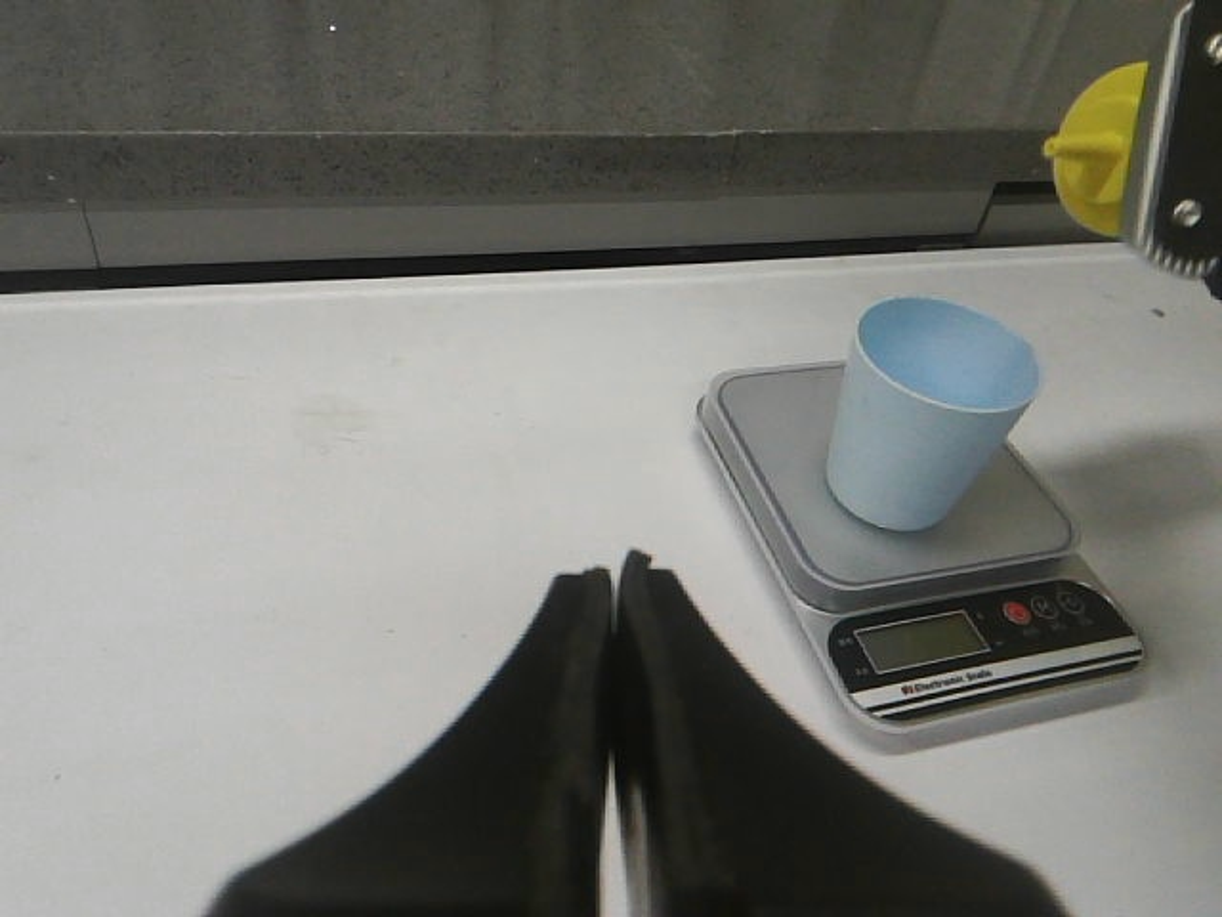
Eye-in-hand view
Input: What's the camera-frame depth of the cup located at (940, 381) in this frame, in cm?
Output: 42.1
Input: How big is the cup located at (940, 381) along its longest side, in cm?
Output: 10.1
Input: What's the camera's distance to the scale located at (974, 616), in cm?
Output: 40.4
